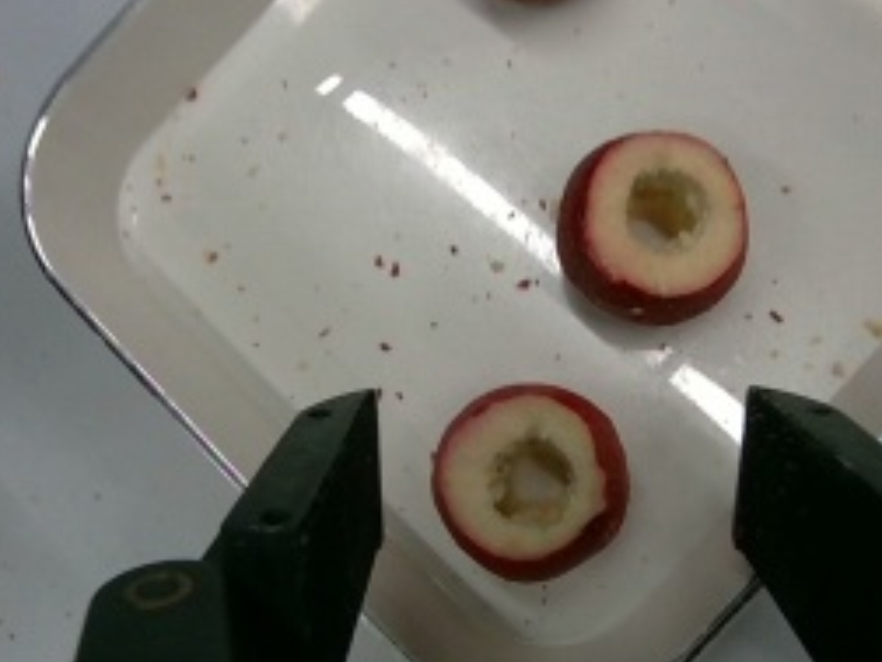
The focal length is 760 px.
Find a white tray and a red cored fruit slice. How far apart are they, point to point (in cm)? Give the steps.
White tray: at (313, 134), depth ≈ 15.0 cm
Red cored fruit slice: at (530, 481), depth ≈ 11.7 cm
Difference in the image plane ≈ 7.7 cm
Depth difference = 15.0 - 11.7 = 3.3 cm
Straight-line distance = sqrt(difference in the image plane^2 + depth difference^2) = sqrt(7.7^2 + 3.3^2) = 8.4 cm
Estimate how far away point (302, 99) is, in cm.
15.2
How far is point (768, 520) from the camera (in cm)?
9.0
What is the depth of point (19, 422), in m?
0.155
